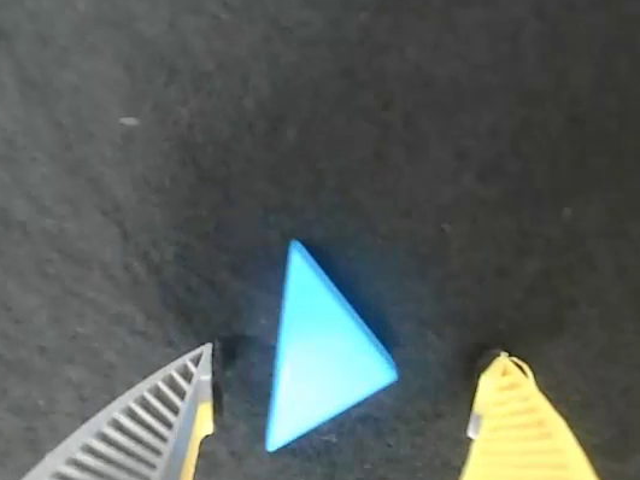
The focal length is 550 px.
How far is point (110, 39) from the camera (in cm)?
9.6
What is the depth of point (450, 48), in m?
0.094
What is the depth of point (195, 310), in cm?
11.5
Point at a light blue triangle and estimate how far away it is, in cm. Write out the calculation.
Pixel: (323, 345)
Edges: (277, 345), (391, 359)
Size in the image = √((391 - 277)² + (359 - 345)²) = 115 px
Actual size ≈ 2.4 cm
Depth = focal length · actual size / size in the image = 550 · 2.4 / 115 = 11.5 cm
